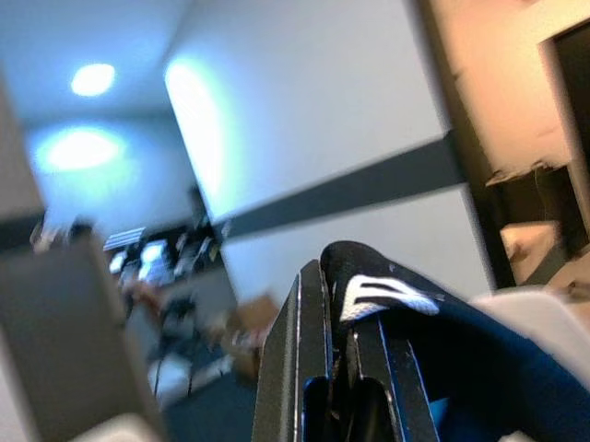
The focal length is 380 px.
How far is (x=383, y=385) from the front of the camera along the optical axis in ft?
0.204

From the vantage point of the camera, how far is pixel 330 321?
0.073 metres

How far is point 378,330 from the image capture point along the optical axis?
0.068 metres

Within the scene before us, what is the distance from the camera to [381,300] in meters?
0.072

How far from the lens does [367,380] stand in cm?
6.3

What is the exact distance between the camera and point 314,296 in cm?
8.1

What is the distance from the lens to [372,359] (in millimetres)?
65

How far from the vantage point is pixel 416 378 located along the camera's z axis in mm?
64
